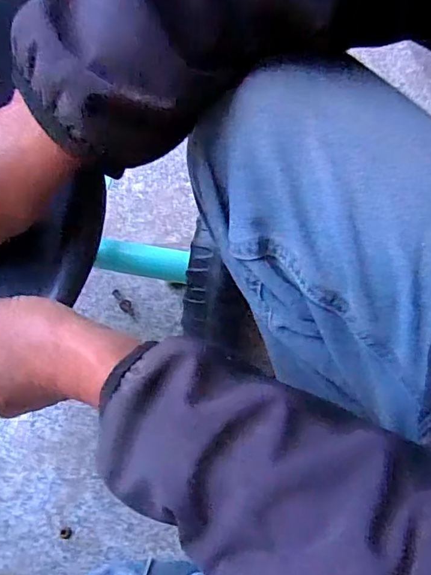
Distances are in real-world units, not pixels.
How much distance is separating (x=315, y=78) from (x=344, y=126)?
30mm

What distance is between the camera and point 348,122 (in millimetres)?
272

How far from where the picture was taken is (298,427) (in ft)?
0.72

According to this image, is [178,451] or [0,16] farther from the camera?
[0,16]

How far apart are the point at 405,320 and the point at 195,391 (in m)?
0.14

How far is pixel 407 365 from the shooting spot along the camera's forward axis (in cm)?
30.2

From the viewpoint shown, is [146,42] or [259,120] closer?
[146,42]

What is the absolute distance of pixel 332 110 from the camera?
0.27m

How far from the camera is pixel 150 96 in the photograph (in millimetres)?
235

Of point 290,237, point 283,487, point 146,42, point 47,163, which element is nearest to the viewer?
point 283,487

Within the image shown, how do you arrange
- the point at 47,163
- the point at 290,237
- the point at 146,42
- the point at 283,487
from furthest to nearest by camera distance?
1. the point at 290,237
2. the point at 47,163
3. the point at 146,42
4. the point at 283,487

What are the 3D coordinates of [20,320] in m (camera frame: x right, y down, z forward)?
(-0.107, 0.019, 0.259)

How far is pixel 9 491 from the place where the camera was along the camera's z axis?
520 millimetres

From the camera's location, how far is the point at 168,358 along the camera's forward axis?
234 millimetres

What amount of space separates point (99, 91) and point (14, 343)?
5.34 inches

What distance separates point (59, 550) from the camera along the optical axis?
490 millimetres

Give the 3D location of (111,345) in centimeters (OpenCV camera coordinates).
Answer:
(-5.6, 3.2, 25.3)

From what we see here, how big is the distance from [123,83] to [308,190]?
11.1 centimetres

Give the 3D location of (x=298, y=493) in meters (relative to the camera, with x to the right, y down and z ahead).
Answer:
(0.036, 0.090, 0.202)

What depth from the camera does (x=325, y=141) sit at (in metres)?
0.27

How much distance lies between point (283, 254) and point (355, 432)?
0.379ft

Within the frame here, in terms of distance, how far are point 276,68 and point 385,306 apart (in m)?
0.15

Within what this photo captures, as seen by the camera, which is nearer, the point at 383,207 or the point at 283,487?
the point at 283,487
